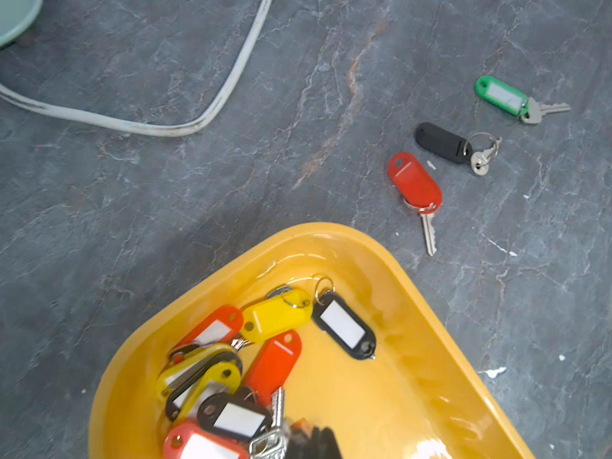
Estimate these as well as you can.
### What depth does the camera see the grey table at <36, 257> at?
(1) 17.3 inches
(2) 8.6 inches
2

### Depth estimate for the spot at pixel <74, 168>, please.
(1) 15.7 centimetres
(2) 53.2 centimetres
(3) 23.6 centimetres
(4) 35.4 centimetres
3

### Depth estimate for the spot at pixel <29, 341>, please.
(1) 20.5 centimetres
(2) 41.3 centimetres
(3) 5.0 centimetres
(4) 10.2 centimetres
1

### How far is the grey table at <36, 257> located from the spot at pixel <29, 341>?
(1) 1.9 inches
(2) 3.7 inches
1

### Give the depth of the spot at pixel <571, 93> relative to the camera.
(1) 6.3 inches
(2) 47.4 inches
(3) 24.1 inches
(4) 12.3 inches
4

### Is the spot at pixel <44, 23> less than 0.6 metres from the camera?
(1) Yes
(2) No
1

